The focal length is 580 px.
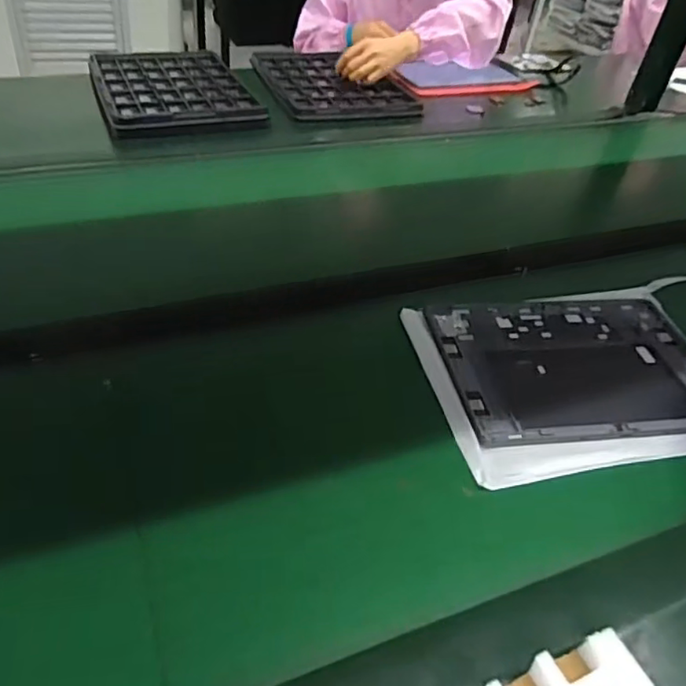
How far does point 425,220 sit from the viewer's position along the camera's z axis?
3.851 feet

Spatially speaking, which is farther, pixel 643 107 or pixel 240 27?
pixel 240 27

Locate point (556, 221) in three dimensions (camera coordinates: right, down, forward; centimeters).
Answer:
(43.1, -24.6, 118.4)

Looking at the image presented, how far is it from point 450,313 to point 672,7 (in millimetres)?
757

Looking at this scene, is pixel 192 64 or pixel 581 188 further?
pixel 581 188

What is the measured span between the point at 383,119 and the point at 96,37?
174.2 centimetres

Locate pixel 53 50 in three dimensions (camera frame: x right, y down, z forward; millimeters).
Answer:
(-1084, -1094, 2071)

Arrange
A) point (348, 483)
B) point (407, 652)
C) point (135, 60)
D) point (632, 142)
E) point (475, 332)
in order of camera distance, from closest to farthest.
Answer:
1. point (407, 652)
2. point (348, 483)
3. point (475, 332)
4. point (135, 60)
5. point (632, 142)

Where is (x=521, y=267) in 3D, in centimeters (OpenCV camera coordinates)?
(19.9, -8.5, 65.6)

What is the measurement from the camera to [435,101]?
956 mm

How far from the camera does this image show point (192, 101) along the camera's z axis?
852 mm

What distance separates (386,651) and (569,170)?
1011 mm

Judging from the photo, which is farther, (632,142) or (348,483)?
(632,142)

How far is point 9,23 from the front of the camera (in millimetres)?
1955

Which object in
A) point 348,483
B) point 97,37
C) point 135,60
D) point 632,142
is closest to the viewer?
point 348,483

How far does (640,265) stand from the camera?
0.683 metres

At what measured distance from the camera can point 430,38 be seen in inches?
39.29

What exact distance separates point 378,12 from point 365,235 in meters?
0.496

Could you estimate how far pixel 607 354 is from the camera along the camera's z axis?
570 millimetres

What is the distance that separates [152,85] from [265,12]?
1627 millimetres

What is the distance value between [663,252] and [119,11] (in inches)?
83.65

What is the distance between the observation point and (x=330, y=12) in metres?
1.243

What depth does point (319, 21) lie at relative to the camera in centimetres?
126.3
